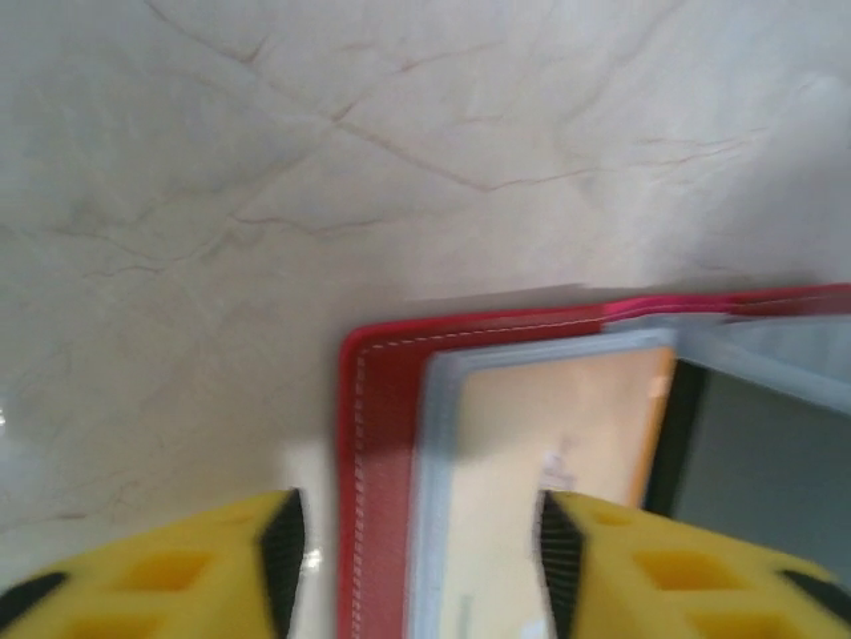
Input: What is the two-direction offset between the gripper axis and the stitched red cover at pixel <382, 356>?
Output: left by 0.7 cm, up by 2.5 cm
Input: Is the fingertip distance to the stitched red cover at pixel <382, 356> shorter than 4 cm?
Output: yes
